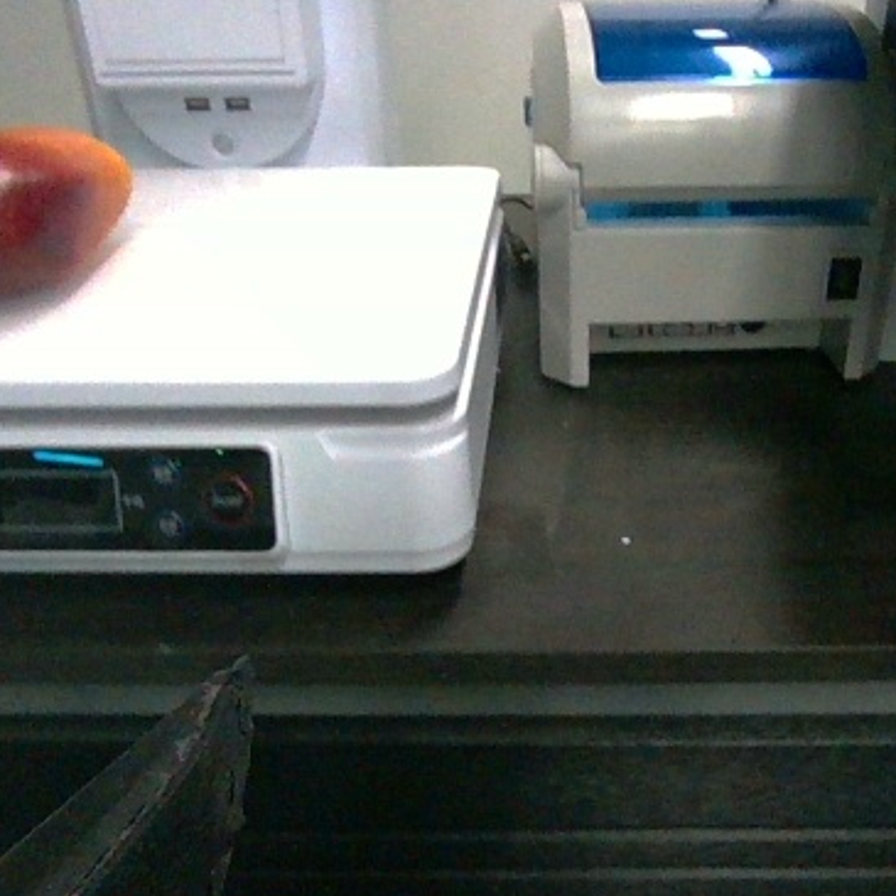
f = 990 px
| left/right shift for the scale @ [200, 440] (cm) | 13 left |
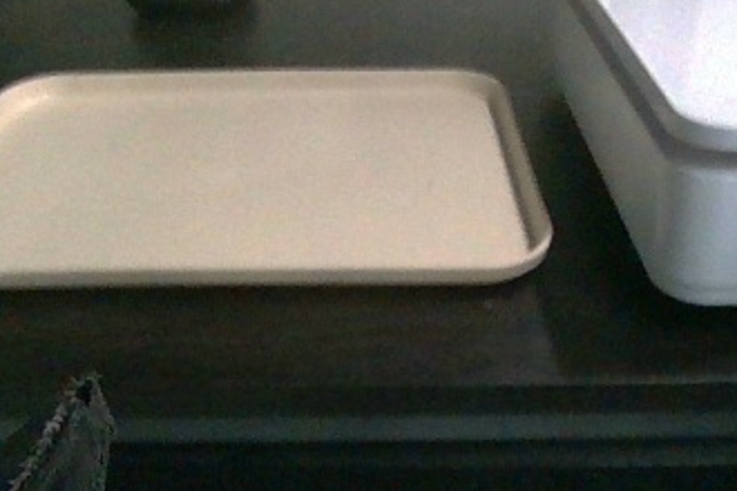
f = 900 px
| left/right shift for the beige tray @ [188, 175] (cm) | 11 left |
